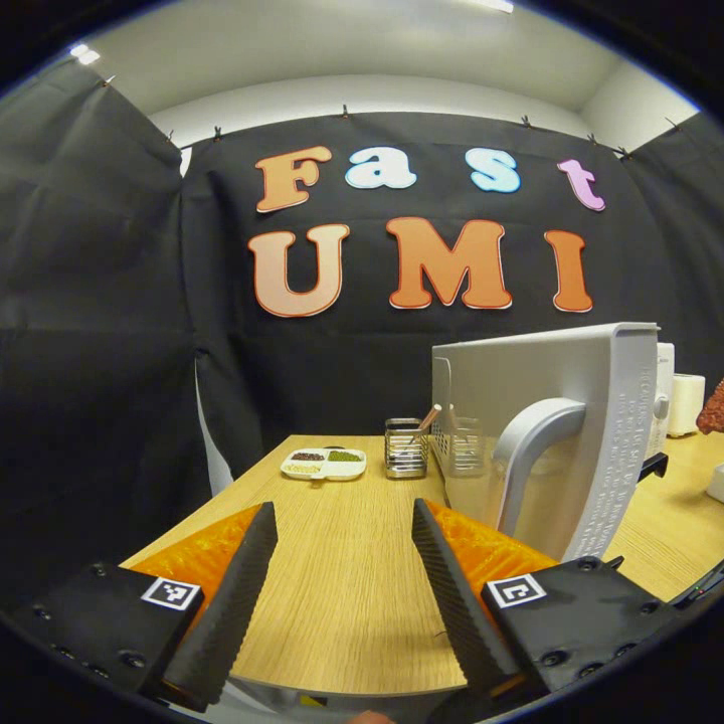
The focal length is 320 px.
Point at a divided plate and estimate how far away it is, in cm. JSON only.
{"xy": [324, 464], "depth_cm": 60.4}
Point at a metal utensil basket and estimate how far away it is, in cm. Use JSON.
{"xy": [405, 447], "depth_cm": 56.7}
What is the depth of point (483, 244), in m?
0.82
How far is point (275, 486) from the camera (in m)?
0.52
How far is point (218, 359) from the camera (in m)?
1.03
